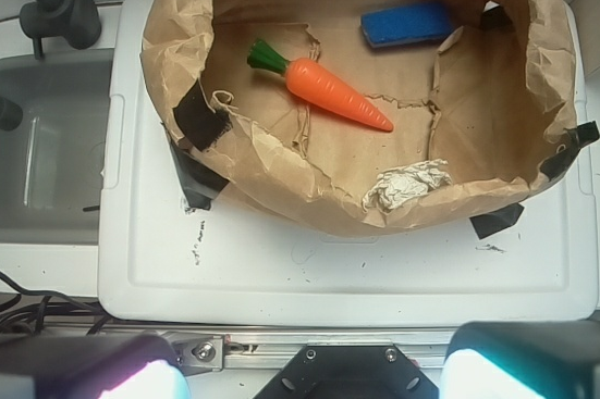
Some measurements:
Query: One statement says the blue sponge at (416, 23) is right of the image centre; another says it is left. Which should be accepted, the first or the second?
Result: the first
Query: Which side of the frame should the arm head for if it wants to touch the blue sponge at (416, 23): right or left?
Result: right
